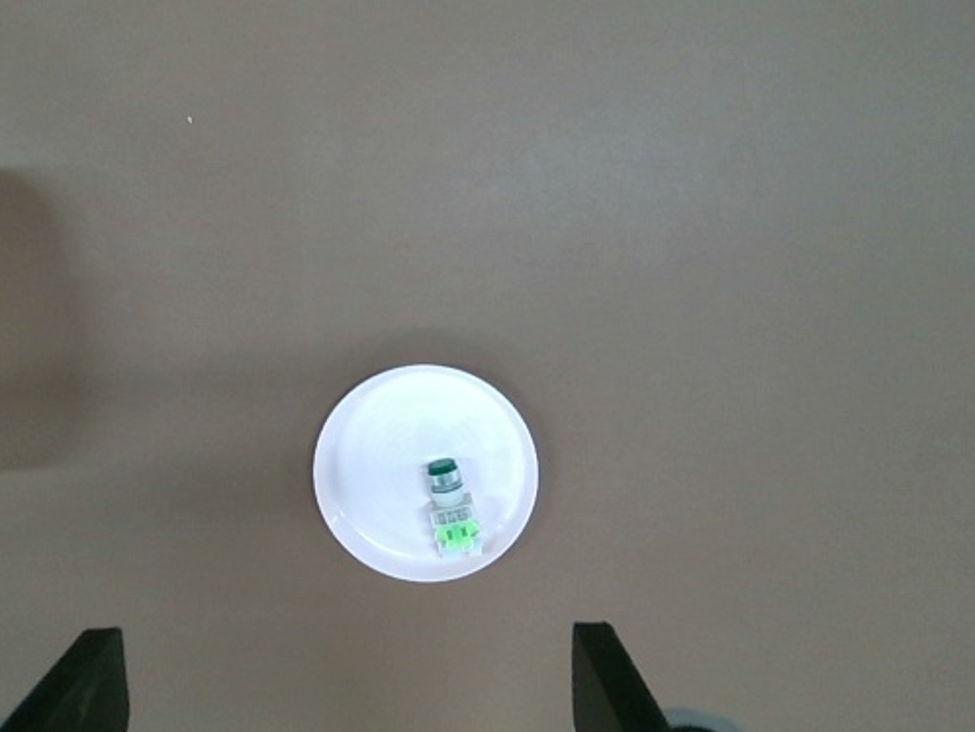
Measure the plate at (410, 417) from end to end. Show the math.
Real size ≈ 18.5 cm
Endpoints: (314, 474), (537, 474)
Size in pixels = 537 - 314 = 223 px
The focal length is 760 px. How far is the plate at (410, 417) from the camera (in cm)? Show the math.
Distance from the camera = focal length × real size / size in pixels = 760 × 18.5 / 223 = 63.0 cm
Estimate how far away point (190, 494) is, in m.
0.660
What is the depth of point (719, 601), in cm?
64.3
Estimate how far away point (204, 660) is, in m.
0.683
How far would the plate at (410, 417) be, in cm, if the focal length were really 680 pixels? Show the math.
Distance from the camera = focal length × real size / size in pixels = 680 × 18.5 / 223 = 56.4 cm
